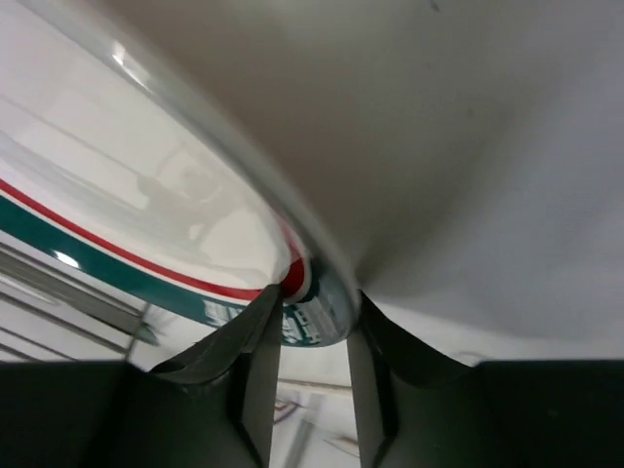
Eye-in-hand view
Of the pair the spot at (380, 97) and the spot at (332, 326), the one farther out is the spot at (332, 326).
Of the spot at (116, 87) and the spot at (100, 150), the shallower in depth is the spot at (116, 87).
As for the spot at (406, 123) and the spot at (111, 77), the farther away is the spot at (111, 77).
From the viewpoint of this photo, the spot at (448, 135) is 0.067 m away.
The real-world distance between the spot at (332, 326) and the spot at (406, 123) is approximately 0.095 m.
